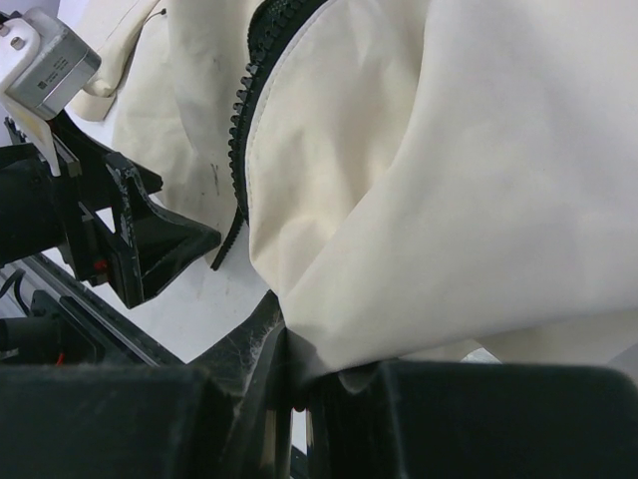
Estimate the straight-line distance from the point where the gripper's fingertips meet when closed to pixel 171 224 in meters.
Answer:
0.16

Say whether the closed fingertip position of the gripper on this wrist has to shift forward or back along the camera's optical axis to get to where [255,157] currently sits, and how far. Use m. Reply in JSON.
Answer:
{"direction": "back", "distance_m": 0.033}

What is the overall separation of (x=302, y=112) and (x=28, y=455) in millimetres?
98

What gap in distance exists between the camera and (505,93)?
0.318 feet

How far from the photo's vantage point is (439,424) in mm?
32

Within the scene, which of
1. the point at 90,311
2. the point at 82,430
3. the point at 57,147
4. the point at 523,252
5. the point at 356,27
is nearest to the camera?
the point at 82,430

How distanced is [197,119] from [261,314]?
257mm

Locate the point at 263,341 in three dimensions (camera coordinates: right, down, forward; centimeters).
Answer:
(-1.2, 2.2, 9.5)

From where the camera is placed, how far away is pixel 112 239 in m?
0.25

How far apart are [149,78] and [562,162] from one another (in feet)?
1.24

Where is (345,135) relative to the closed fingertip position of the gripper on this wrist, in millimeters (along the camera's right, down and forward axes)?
(13, -45, -38)

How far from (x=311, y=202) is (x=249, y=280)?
21.6cm

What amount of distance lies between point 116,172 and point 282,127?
143 mm

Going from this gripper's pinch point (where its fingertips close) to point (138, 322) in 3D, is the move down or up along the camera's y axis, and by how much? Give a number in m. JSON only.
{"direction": "down", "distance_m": 0.062}

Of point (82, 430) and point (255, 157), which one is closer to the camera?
point (82, 430)

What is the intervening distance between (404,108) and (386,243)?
42 mm

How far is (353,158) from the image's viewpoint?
0.11 metres

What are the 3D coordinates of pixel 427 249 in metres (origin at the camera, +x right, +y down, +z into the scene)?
(0.022, 0.002, 0.089)

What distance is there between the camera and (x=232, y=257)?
33.4cm

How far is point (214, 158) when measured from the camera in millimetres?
348

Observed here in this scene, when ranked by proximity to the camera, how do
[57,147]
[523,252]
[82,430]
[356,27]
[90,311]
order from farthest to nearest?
[90,311], [57,147], [356,27], [523,252], [82,430]

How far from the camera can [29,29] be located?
0.19 m

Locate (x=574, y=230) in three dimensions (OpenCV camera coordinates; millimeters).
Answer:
(50, -2, 85)

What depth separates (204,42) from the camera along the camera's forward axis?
1.019 feet

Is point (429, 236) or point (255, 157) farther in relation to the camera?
point (255, 157)

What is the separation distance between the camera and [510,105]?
0.314 ft

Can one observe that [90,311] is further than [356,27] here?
Yes
